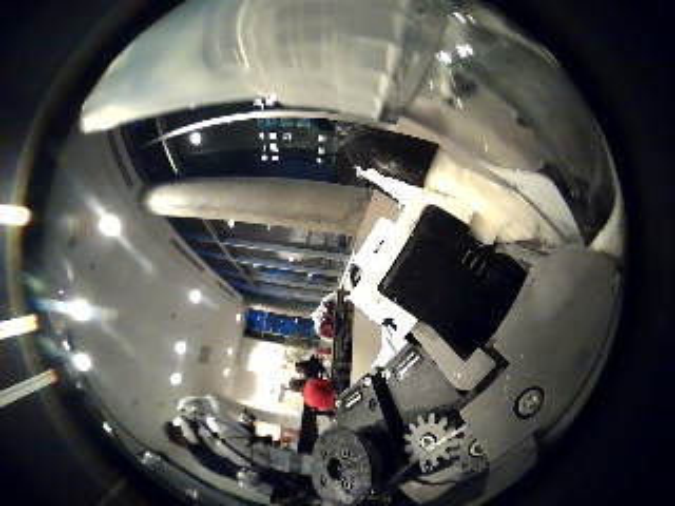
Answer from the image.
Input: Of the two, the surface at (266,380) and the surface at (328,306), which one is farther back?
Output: The surface at (266,380).
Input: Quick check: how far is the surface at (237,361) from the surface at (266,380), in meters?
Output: About 1.49 m.
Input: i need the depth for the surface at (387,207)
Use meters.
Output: About 0.51 m.
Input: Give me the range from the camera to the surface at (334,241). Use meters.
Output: About 4.16 m.
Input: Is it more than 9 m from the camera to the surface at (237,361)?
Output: No.
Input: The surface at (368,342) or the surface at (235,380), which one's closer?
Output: The surface at (368,342).
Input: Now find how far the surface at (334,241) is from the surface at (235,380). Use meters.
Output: About 6.69 m.
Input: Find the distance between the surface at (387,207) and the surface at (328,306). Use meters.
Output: About 1.62 m.
